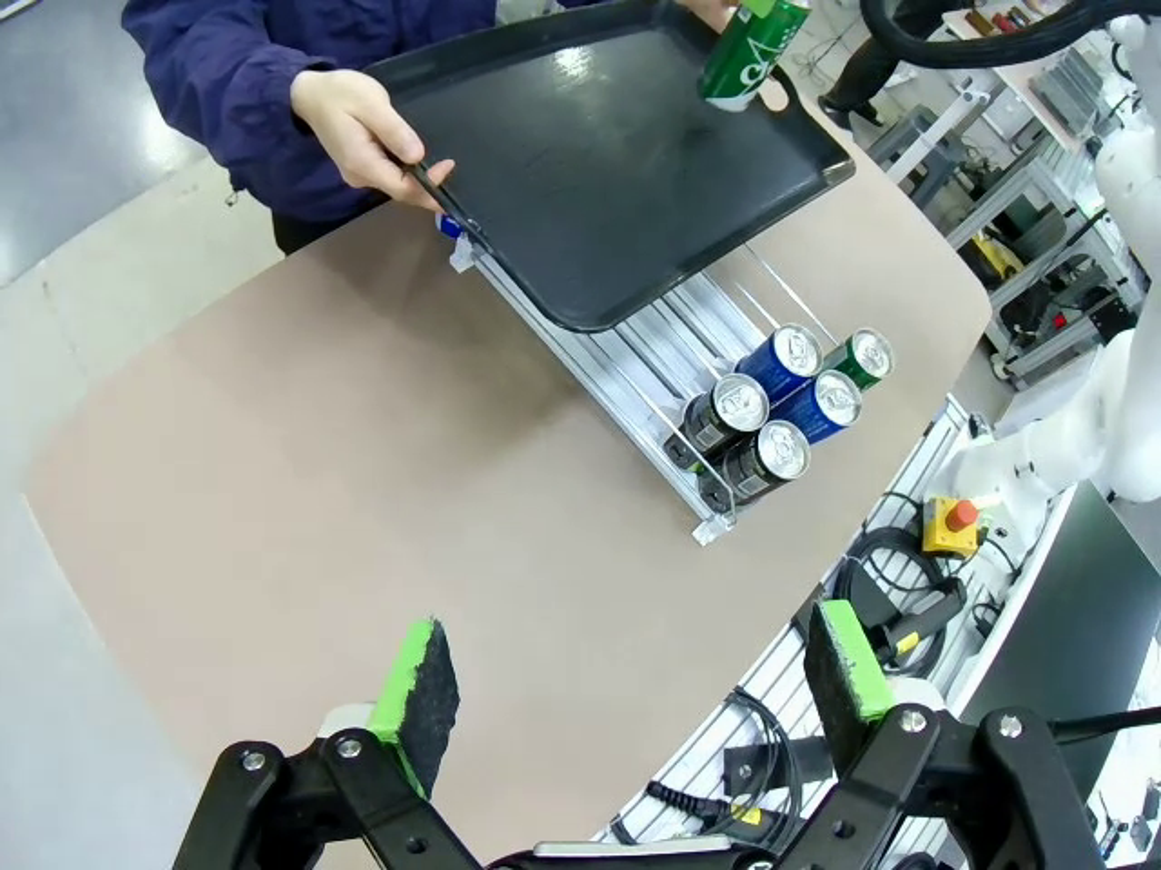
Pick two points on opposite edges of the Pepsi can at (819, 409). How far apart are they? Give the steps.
Actual size ≈ 4.6 cm
Opposite edges: (803, 388), (835, 430)
Apparent size = √((835 - 803)² + (430 - 388)²) = 53 px
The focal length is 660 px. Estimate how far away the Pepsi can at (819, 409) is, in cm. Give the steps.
Distance = focal length · actual size / apparent size = 660 · 4.6 / 53 = 57.3 cm
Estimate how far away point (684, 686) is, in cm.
56.6
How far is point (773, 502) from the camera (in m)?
0.656
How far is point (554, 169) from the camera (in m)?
0.508
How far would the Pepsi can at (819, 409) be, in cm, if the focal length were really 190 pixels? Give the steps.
Distance = focal length · actual size / apparent size = 190 · 4.6 / 53 = 16.5 cm
